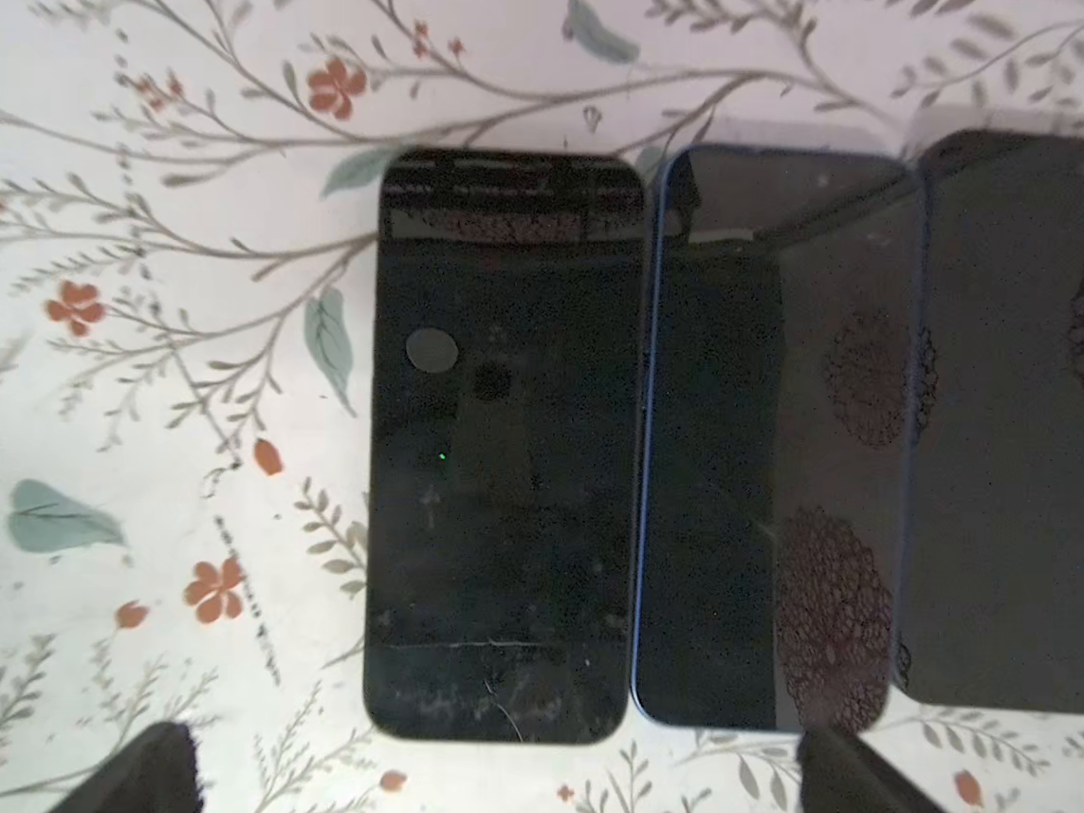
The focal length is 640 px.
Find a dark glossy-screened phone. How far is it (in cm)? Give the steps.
Location: (509, 234)
Edges: (372, 442), (635, 453)
Apparent span = sqrt((635 - 372)**2 + (453 - 442)**2) = 263 px
True span ~ 7.2 cm
Depth = focal length * true span / apparent span = 640 * 7.2 / 263 = 17.5 cm
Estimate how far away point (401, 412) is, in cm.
17.3
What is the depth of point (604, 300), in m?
0.174
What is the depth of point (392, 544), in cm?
17.3
